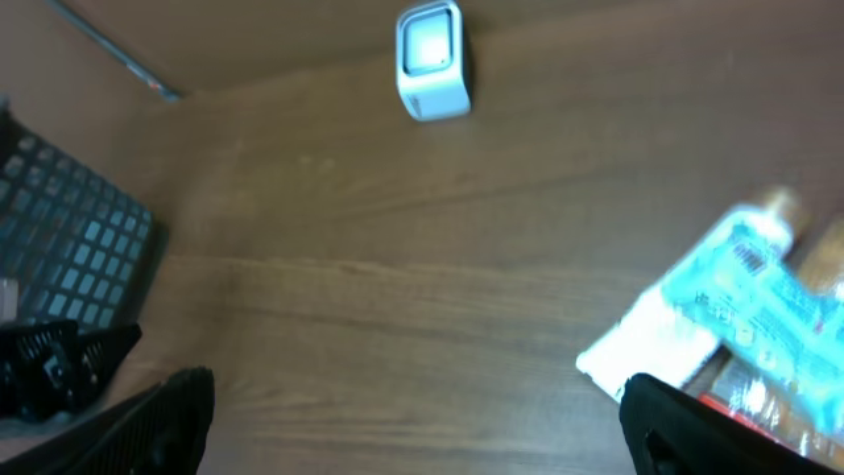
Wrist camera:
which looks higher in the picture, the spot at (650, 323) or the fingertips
The spot at (650, 323).

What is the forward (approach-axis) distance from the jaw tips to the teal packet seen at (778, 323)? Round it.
7 inches.

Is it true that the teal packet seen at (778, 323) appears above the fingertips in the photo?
Yes.

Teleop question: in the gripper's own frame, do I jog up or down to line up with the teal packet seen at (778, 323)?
Down.

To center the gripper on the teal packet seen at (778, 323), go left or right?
Right.

